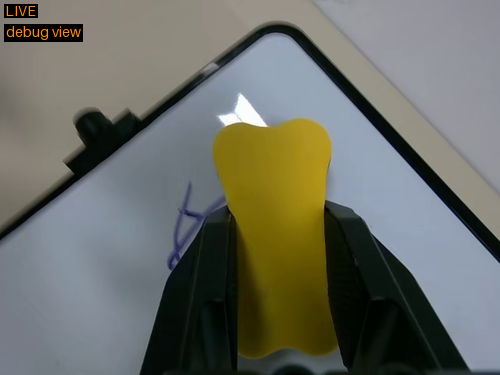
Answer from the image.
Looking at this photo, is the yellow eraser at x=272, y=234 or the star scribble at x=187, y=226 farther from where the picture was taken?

star scribble

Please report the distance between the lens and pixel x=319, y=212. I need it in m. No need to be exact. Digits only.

0.09

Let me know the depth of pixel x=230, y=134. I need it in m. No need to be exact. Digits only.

0.09

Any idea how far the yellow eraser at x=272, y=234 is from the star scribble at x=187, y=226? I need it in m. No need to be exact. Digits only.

0.04

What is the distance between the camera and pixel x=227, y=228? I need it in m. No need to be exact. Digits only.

0.08

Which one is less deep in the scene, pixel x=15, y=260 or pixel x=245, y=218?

pixel x=245, y=218

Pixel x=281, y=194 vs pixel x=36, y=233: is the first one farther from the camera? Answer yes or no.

No.

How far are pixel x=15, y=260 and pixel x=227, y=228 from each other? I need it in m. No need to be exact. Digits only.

0.10

